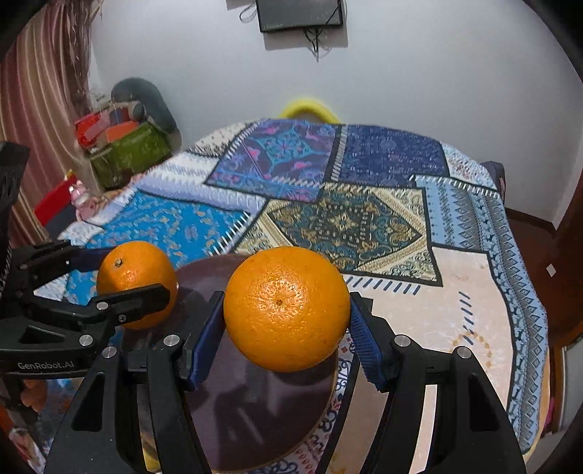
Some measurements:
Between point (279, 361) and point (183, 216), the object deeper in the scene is point (183, 216).
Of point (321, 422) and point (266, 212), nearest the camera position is point (321, 422).
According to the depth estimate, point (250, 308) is 3.6 inches from the camera.
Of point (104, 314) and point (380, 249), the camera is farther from point (380, 249).
